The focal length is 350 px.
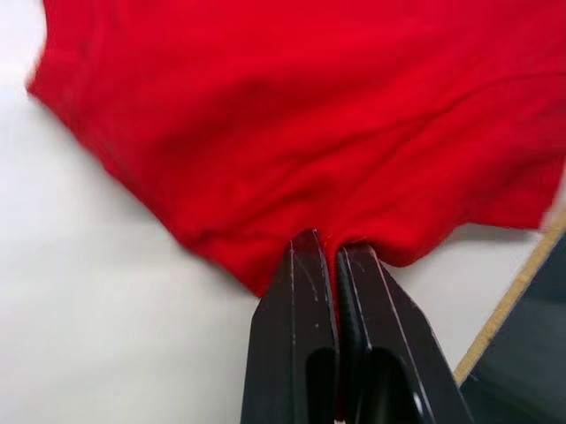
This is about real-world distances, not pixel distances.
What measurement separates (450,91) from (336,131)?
0.041 meters

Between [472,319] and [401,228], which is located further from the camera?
[472,319]

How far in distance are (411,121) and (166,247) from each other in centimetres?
8.8

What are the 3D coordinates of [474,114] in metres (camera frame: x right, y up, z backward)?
(0.060, 0.031, -0.109)

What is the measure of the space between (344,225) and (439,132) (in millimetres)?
45

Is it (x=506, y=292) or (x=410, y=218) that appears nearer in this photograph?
(x=410, y=218)

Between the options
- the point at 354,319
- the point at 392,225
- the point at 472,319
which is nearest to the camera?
the point at 354,319

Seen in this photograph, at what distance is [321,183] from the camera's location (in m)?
0.100

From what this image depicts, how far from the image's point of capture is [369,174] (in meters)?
0.101

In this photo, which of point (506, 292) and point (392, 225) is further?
point (506, 292)

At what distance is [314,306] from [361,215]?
3.7 cm

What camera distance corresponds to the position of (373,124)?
0.105 m

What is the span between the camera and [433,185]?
99 mm

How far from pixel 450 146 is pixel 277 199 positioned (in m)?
0.055

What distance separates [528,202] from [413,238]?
0.059 meters

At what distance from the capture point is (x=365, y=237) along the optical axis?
0.288 feet

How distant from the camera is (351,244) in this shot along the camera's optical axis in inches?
3.11

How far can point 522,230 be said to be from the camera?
130 millimetres

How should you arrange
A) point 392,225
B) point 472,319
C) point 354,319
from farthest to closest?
1. point 472,319
2. point 392,225
3. point 354,319

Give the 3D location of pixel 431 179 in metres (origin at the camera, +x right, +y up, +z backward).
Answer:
(0.042, 0.009, -0.099)

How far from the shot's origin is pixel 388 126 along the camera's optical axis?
0.105 meters

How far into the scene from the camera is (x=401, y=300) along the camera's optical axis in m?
0.066

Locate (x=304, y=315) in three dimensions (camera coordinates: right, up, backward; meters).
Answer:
(0.004, -0.018, -0.061)
